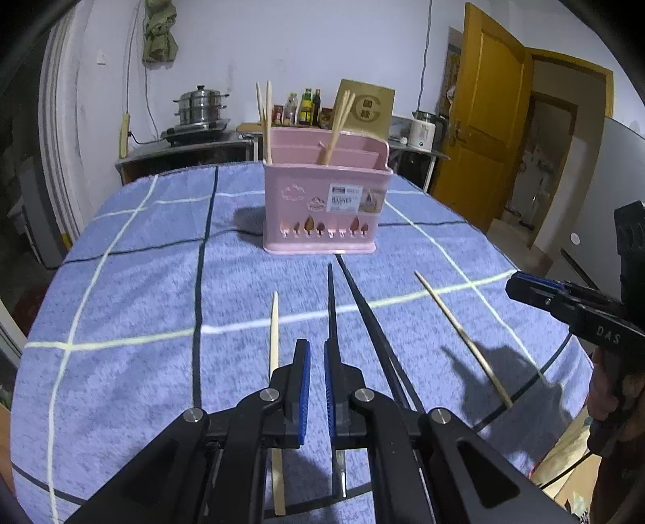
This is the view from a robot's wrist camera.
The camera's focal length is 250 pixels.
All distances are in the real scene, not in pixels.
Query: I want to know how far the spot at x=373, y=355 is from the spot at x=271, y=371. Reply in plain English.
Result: About 86 mm, straight-line.
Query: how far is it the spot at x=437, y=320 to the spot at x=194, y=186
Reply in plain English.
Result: Close to 497 mm.
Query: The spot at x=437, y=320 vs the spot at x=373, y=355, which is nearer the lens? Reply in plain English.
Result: The spot at x=373, y=355 is nearer.
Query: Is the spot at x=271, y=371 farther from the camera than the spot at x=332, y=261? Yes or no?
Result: No
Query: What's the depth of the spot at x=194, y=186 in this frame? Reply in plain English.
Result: That's 442 mm.
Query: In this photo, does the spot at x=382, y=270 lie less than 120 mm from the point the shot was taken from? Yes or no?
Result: No
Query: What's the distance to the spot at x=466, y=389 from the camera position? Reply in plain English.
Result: Somewhere near 178 mm.
